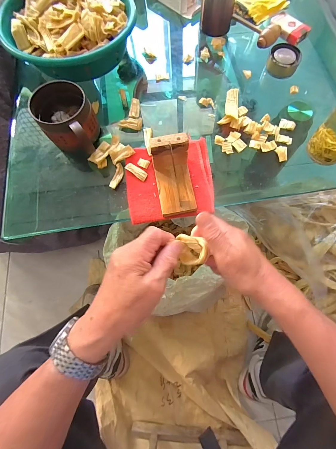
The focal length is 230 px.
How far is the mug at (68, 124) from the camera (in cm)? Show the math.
Edge pixels: (41, 85), (91, 153)
True size ≈ 15.3 cm
Size in the image = sqrt((91 - 41)^2 + (153 - 85)^2) = 84 px
Depth = focal length * true size / size in the image = 230 * 15.3 / 84 = 41.9 cm
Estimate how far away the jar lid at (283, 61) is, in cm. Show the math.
Edge pixels: (283, 43), (283, 79)
True size ≈ 8.0 cm
Size in the image = 79 - 43 = 36 px
Depth = focal length * true size / size in the image = 230 * 8.0 / 36 = 51.1 cm
